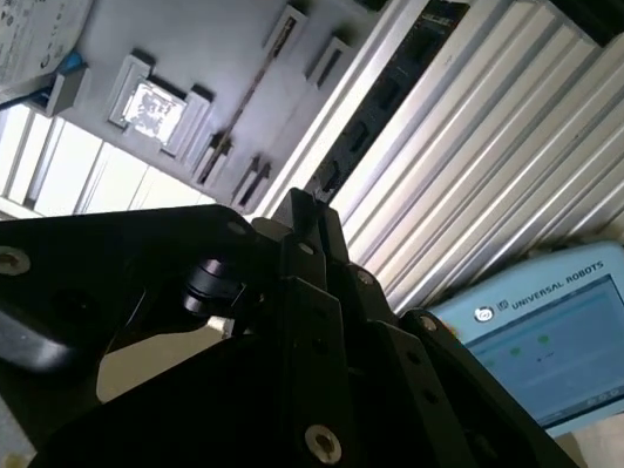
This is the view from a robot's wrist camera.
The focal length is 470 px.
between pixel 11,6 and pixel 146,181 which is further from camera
pixel 146,181
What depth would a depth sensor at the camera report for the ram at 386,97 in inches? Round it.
approximately 6 inches
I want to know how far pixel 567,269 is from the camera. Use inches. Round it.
approximately 16 inches
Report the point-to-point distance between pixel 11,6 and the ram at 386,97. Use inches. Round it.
approximately 8 inches
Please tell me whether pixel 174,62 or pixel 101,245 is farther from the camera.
pixel 174,62
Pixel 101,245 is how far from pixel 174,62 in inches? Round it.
approximately 11 inches
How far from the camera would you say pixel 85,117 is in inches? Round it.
approximately 13 inches
